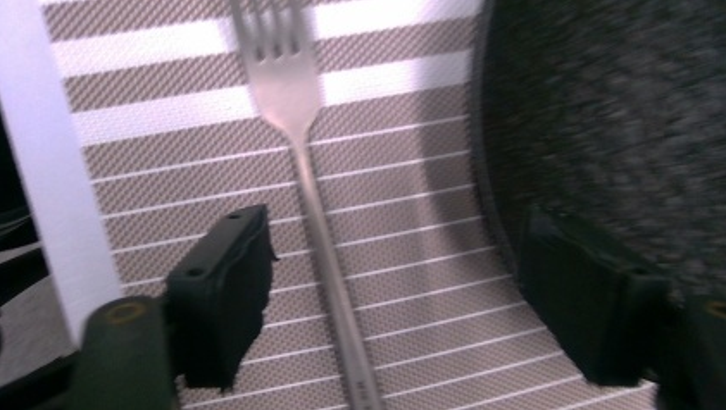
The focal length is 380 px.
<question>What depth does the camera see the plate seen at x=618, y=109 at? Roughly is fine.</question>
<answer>13 centimeters</answer>
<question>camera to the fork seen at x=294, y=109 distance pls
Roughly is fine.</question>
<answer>13 centimeters</answer>
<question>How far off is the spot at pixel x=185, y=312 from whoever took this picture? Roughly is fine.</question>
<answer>6 centimeters</answer>
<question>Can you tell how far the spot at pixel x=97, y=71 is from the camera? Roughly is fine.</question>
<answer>12 centimeters</answer>
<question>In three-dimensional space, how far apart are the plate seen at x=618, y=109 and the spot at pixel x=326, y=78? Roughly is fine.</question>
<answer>10 centimeters</answer>
